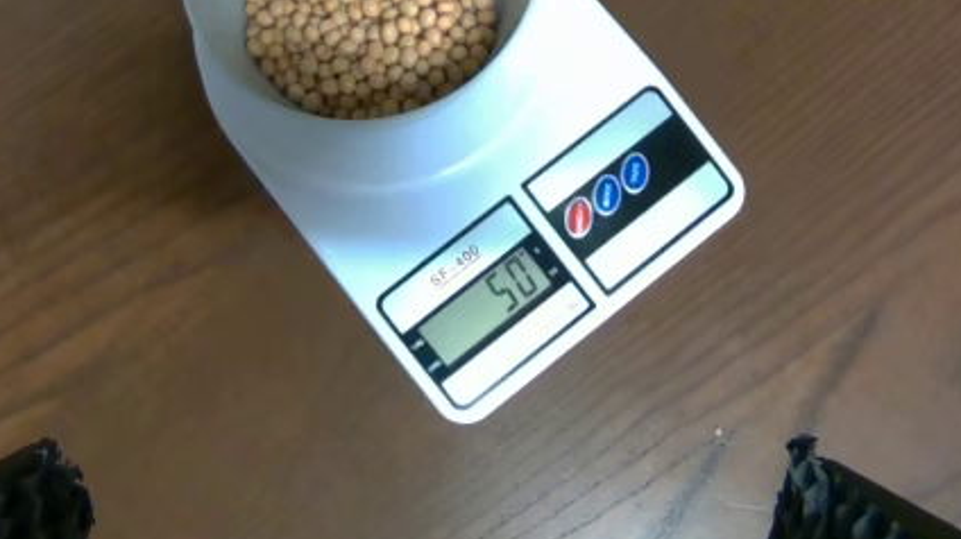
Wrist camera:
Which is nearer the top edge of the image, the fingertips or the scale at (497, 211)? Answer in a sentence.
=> The scale at (497, 211) is nearer the top of the image than the fingertips.
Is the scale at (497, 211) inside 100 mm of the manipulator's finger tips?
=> Nope
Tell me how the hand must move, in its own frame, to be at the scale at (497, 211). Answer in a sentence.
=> The fingertips will meet the scale at (497, 211) after a gripper-frame move of 2.5 cm right, 4.5 cm down and 19.2 cm forward.
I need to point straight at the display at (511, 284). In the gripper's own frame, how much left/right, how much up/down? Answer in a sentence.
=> The alignment correction needed for the display at (511, 284) in the end effector's frame is 3.0 cm right and 6.9 cm down.
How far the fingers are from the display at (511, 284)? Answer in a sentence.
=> From the fingertips, the distance to the display at (511, 284) comes to 19.4 cm.
